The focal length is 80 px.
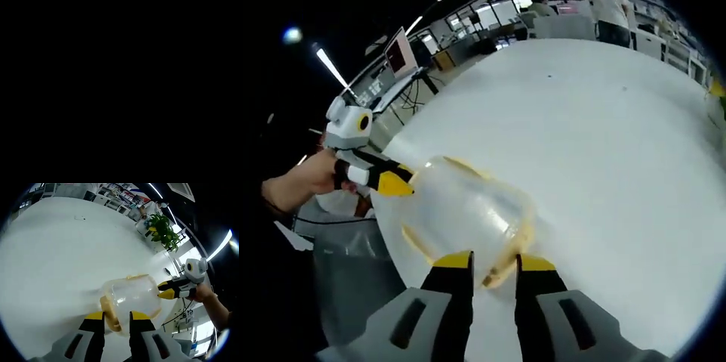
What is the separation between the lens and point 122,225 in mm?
539

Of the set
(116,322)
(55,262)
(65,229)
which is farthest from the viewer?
(65,229)

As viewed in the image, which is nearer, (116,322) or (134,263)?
(116,322)

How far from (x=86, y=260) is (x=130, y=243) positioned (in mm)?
310

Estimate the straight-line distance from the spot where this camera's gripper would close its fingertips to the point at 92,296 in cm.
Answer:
7.8

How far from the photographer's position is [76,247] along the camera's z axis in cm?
20.9

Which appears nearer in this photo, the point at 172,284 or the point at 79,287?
the point at 79,287

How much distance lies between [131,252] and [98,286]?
0.258 m

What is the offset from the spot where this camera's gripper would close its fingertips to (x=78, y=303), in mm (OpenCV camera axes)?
(-83, 11, 24)

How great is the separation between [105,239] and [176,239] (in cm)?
55.9

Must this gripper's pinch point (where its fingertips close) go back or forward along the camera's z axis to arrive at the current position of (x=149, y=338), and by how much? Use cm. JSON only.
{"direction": "back", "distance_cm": 7.6}

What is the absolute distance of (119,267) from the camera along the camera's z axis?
0.276 meters

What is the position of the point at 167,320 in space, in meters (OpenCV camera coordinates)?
(1.522, 1.388, 1.780)

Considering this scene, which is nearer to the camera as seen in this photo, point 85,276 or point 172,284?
point 85,276

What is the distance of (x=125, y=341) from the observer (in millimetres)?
158

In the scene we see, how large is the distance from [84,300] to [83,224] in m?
0.322

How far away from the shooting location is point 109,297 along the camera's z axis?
0.376ft

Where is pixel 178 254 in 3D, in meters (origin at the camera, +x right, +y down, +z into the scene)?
(3.765, -1.311, 3.781)

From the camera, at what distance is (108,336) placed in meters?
0.145

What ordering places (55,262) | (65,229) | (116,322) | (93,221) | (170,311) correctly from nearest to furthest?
1. (116,322)
2. (55,262)
3. (65,229)
4. (93,221)
5. (170,311)

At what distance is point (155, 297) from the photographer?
0.618ft

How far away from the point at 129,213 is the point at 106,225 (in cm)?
196.1

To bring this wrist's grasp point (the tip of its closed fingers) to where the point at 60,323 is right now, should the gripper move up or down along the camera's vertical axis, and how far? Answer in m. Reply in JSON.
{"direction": "down", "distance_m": 0.046}

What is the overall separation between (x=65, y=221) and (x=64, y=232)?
8.7 centimetres

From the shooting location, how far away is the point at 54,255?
6.10 inches

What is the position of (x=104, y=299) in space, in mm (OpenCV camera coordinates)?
(-21, 37, 117)

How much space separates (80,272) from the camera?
18.6cm
